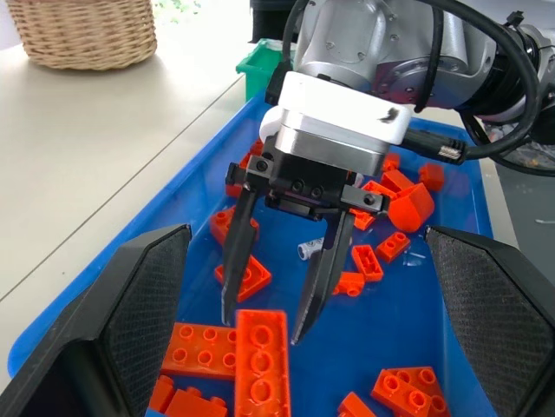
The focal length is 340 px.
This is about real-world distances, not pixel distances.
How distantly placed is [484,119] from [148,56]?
1.704ft

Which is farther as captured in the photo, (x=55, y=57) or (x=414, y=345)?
(x=55, y=57)

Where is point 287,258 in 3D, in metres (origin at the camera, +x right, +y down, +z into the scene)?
(0.008, 0.038, 0.275)

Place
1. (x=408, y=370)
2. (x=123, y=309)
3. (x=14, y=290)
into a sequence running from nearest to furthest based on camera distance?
(x=123, y=309), (x=408, y=370), (x=14, y=290)

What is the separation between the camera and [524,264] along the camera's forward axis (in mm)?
70

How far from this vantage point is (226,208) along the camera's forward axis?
31.6 cm

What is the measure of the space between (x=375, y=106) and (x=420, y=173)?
10.36 inches

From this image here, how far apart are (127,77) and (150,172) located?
251mm

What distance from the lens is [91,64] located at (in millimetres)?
491

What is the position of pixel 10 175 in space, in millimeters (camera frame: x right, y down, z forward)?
(-265, -36, 333)

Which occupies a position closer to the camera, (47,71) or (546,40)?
(546,40)

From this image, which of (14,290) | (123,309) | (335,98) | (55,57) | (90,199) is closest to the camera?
(123,309)

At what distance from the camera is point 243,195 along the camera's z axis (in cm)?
18.7

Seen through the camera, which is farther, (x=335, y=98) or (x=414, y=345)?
(x=414, y=345)

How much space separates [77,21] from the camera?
457mm

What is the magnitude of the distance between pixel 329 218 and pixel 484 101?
140 mm

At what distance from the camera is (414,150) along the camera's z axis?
0.173 metres

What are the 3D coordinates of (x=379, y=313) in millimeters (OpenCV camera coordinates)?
(73, 74, 245)

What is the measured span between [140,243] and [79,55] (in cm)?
52.8

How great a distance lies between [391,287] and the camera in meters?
0.261

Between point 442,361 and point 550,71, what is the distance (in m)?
0.194

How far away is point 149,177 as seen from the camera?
34.7cm

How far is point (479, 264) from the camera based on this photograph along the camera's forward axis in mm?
78
